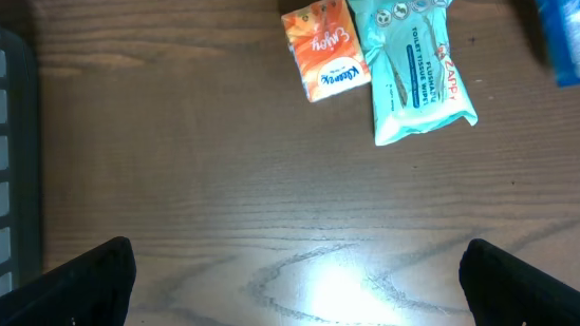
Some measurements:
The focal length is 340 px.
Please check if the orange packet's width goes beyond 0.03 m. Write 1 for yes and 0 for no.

1

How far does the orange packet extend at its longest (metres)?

approximately 0.073 m

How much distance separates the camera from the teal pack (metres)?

approximately 0.258 m

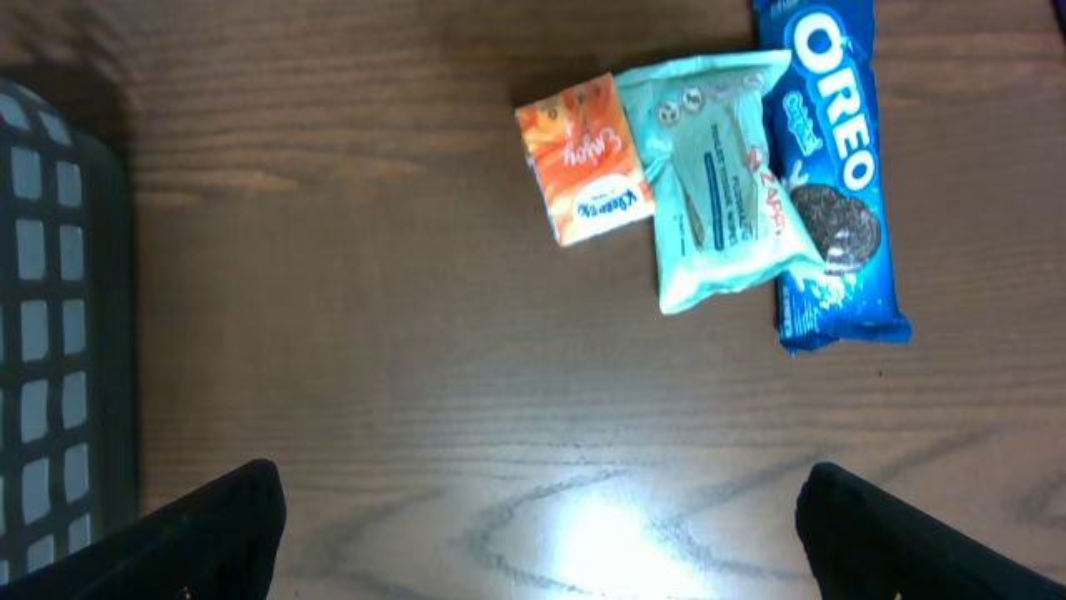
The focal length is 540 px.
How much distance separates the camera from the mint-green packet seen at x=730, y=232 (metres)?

approximately 0.258 m

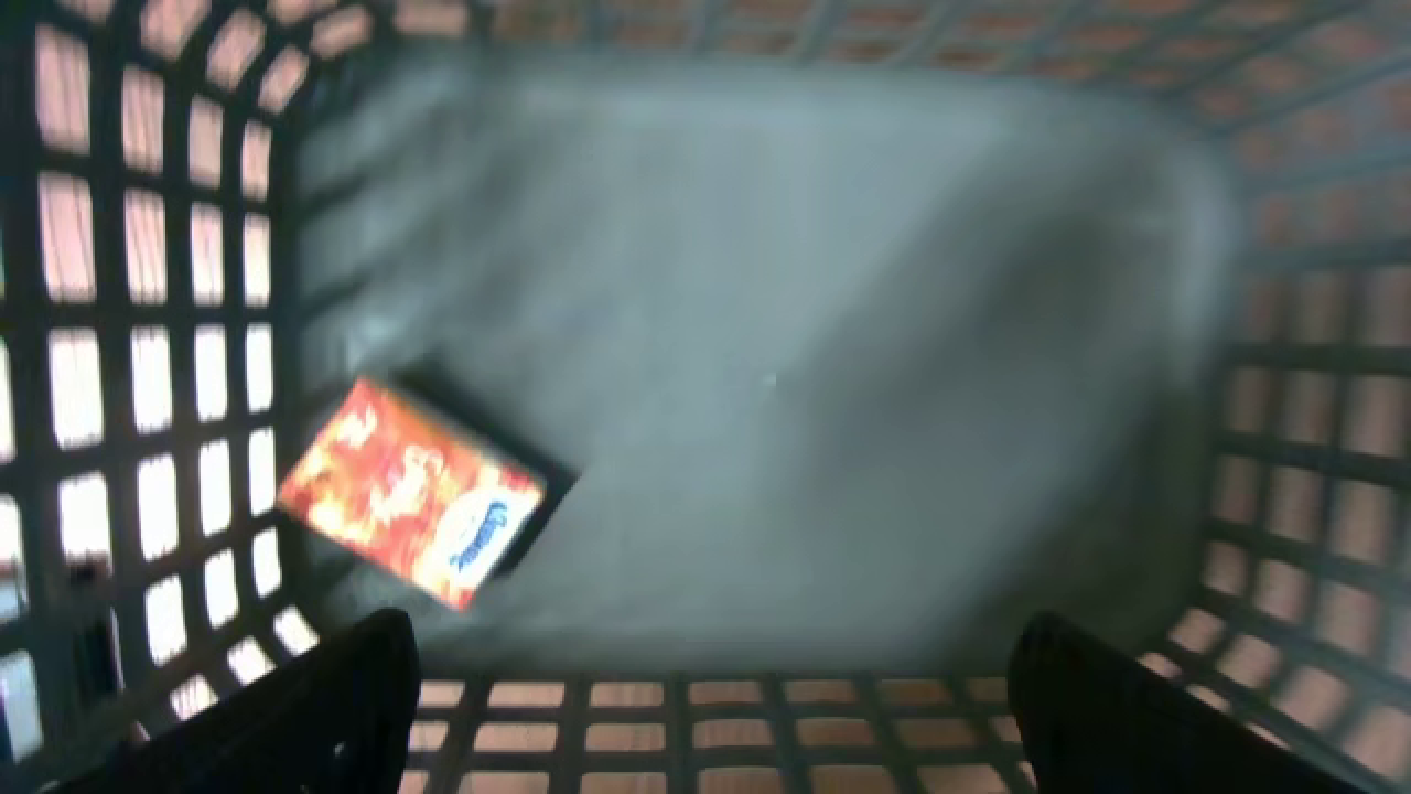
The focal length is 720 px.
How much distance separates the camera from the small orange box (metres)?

approximately 0.245 m

